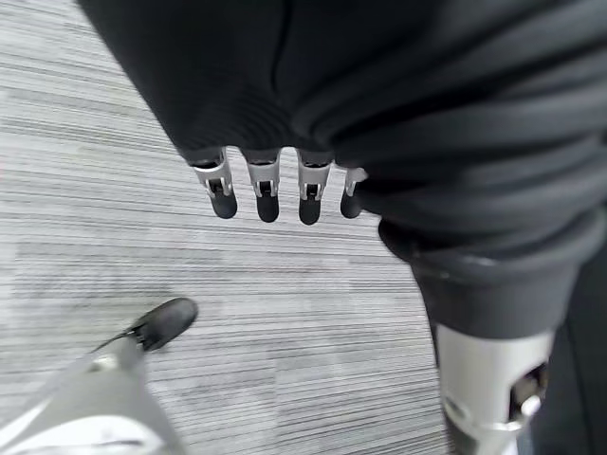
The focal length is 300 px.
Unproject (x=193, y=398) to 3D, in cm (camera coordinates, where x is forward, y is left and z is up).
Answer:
(56.9, 21.8, -29.0)

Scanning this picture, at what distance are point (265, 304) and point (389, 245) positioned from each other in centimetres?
60.5

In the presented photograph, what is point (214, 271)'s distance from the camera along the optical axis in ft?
2.037

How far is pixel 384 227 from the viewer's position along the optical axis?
0.071 metres

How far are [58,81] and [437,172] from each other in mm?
798

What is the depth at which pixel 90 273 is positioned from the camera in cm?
54.0

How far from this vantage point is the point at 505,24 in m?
0.042

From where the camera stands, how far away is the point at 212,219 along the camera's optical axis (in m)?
0.638

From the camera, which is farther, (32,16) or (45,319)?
(32,16)

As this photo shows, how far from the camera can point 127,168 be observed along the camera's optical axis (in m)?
0.593

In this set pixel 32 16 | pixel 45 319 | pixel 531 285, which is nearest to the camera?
pixel 531 285

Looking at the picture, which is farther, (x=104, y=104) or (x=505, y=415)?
(x=104, y=104)

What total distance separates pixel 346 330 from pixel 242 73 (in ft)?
2.314

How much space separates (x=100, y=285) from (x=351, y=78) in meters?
0.631

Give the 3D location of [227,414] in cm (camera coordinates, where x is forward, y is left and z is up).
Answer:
(58.7, 15.9, -33.1)

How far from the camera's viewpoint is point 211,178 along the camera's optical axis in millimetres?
144

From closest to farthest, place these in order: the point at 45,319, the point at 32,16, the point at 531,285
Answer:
the point at 531,285
the point at 45,319
the point at 32,16

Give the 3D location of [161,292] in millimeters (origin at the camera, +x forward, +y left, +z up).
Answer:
(577, 285, -87)

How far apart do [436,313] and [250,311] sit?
604 millimetres

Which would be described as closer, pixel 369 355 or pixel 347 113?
pixel 347 113

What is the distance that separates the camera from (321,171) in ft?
0.457

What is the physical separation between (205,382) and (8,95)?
660mm

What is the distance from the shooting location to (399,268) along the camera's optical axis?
0.809 metres
